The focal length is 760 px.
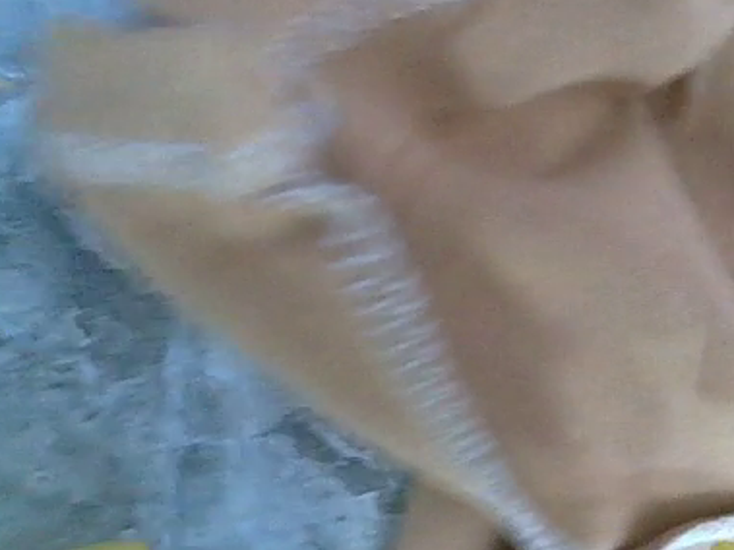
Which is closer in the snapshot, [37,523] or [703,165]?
[37,523]

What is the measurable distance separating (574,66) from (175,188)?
60 mm

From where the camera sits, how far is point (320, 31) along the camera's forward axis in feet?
0.327

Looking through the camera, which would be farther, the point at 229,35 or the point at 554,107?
the point at 554,107

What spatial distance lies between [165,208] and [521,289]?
50 millimetres

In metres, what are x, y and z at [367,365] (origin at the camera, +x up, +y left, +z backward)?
(-0.012, 0.000, -0.100)

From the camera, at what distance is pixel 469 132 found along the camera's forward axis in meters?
0.111

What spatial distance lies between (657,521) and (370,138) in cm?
7.4

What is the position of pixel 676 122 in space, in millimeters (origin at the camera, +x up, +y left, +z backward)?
(26, -52, -126)

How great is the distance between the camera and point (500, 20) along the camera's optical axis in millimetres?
107

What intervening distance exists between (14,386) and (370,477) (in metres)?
0.048

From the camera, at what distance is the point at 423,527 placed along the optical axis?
0.368ft

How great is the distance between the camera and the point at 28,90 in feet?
0.302

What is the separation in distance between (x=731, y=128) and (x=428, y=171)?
0.191ft

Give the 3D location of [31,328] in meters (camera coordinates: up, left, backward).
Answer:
(-0.006, 0.040, -0.094)

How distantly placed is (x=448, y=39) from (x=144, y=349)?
5.8 cm

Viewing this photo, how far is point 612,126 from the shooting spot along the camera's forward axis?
0.386 ft

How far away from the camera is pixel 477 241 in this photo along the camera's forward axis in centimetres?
10.8

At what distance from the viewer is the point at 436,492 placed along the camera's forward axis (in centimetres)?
11.2

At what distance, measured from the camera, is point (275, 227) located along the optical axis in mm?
96

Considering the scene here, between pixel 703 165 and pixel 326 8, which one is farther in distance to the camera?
pixel 703 165
